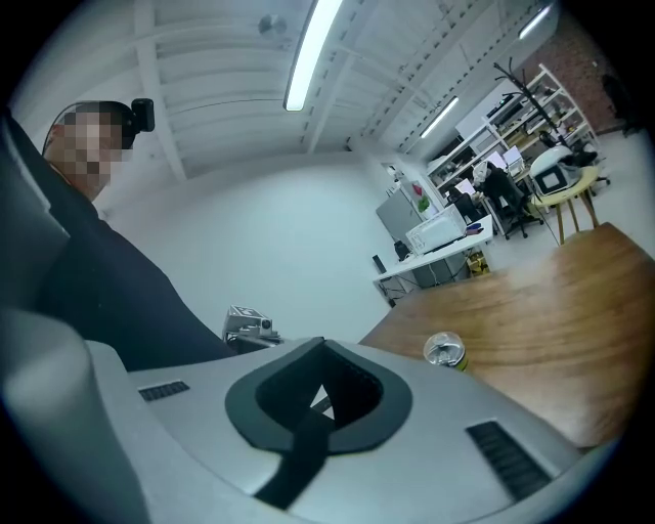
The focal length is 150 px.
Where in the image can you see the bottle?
(446, 352)

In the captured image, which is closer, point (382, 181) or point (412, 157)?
point (382, 181)

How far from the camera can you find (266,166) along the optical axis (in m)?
1.720

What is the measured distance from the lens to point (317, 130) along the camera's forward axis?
5.524 ft

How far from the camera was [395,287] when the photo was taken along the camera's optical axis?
1669mm

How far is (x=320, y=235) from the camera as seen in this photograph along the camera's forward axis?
1666 millimetres

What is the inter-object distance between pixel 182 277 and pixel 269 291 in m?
0.826

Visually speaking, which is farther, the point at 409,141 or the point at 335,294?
the point at 409,141

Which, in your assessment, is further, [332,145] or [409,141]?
[409,141]

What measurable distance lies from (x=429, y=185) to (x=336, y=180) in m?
2.803

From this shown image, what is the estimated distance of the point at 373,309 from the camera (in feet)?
5.328

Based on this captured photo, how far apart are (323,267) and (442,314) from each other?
1191 millimetres

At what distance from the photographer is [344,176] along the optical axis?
2.090 meters

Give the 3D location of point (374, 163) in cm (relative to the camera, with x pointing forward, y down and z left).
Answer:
(227.0, -164.7, -79.1)

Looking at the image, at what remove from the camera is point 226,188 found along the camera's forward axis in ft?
4.806

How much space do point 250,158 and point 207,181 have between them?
69.9 cm

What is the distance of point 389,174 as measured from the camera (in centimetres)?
224.3

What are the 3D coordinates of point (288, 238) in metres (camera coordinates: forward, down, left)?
(1.534, -0.231, 0.392)
